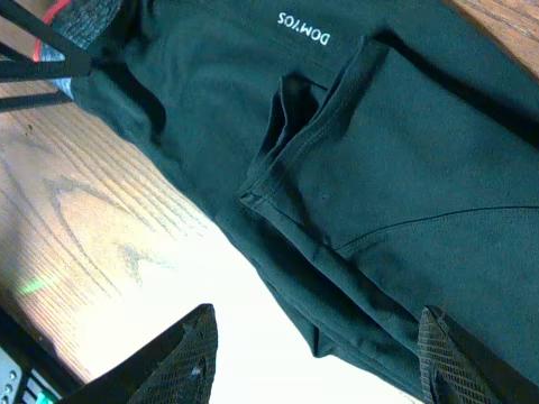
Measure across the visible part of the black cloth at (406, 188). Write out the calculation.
Real size ≈ 21.3 cm
Endpoints: (291, 319), (516, 66)
Size in the image = √((516 − 291)² + (319 − 66)²) = 339 px
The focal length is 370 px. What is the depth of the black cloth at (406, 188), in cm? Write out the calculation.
Distance from the camera = focal length × real size ÷ size in the image = 370 × 21.3 ÷ 339 = 23.2 cm
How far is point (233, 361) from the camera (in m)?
0.298
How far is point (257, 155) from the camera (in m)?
0.243
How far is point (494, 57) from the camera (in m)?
0.199
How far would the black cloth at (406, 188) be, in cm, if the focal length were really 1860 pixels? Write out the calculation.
Distance from the camera = focal length × real size ÷ size in the image = 1860 × 21.3 ÷ 339 = 116.9 cm
